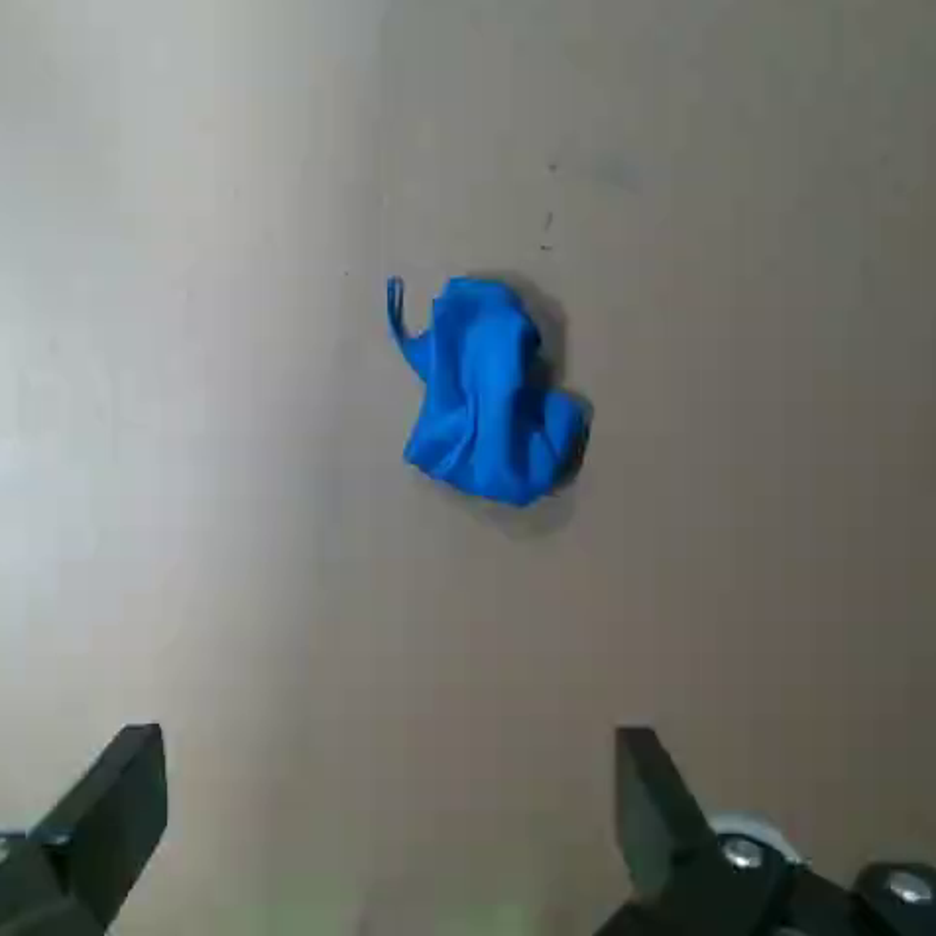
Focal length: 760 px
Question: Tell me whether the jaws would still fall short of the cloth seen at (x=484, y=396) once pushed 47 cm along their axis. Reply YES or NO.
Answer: NO

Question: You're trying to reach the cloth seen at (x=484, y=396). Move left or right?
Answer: Right, as far as I can tell.

